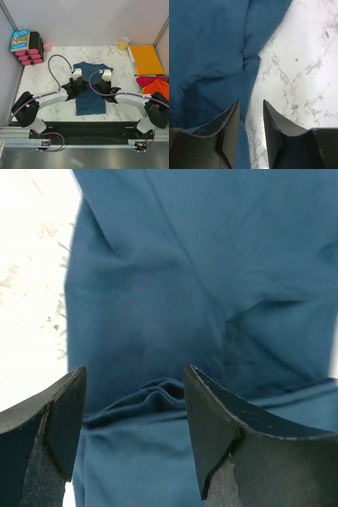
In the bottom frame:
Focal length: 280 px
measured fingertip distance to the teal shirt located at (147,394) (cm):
6.1
